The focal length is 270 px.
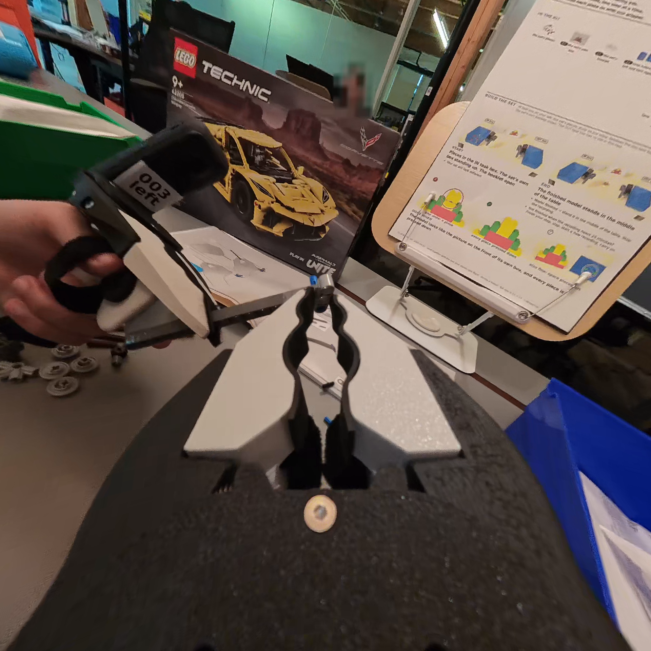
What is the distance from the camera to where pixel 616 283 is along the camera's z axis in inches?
13.74

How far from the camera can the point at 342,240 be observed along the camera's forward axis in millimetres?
489

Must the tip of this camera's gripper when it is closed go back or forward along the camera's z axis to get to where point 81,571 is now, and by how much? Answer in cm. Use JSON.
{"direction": "back", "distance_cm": 10.6}

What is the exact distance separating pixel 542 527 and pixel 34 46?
166.6cm

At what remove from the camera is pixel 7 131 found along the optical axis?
0.34 metres

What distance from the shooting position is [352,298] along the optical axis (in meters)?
0.53

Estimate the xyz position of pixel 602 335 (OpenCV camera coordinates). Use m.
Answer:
(1.820, 0.066, 1.798)

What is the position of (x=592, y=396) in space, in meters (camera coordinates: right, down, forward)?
(2.044, 0.542, 2.094)

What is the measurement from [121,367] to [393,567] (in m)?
0.29

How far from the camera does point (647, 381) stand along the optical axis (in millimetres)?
2793

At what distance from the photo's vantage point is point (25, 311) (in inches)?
7.00

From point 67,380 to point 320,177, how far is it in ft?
1.37

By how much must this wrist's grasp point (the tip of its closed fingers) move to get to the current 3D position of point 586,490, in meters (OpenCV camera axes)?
(0.307, 0.208, 0.168)

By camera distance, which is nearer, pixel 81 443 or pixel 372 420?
pixel 372 420

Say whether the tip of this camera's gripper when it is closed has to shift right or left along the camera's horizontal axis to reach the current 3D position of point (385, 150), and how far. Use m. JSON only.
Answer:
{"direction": "right", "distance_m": 0.091}

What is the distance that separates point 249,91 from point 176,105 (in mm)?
137

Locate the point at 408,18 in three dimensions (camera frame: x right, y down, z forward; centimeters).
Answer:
(87.5, -324.1, 288.4)

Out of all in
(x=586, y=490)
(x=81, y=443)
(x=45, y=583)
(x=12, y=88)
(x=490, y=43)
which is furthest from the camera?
(x=490, y=43)

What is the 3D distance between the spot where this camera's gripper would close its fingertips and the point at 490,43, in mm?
4031

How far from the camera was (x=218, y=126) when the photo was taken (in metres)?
0.45

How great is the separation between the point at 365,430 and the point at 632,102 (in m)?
0.55

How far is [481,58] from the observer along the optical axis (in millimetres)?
2718

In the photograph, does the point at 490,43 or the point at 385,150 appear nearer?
the point at 385,150

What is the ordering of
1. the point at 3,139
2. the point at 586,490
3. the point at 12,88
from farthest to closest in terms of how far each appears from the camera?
the point at 12,88
the point at 3,139
the point at 586,490

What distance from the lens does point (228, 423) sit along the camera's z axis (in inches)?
2.77

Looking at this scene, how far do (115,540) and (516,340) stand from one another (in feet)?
9.13

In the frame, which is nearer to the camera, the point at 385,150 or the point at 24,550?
the point at 24,550
